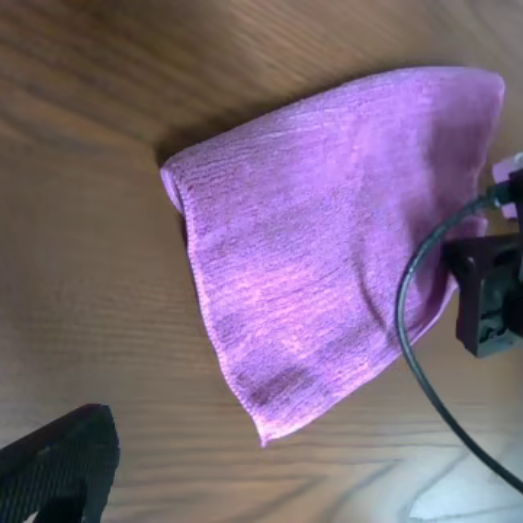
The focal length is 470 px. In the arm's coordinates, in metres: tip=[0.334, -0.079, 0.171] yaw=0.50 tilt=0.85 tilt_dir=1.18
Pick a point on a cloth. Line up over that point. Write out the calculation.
Cloth: at (313, 195)
Going straight down, the gripper lands at: (80, 337)
Gap right in the picture ≈ 0.136 m
Gap up in the picture ≈ 0.085 m
Picture right, in the arm's axes = (cos(yaw), sin(yaw)) = (cos(0.50), sin(0.50)) = (0.878, 0.479)
Picture up, in the arm's axes = (-sin(yaw), cos(yaw)) = (-0.479, 0.878)
Move = gap right × picture right + gap up × picture up = 0.136 × (0.878, 0.479) + 0.085 × (-0.479, 0.878) = (0.079, 0.140) m
Target = tip + move = (0.334, -0.079) + (0.079, 0.140) = (0.413, 0.061) m
Length of the move = √(0.079² + 0.140²) = 0.161 m
Lined up before the move (within 0.02 m)? 0.161 ≥ 0.02, so no
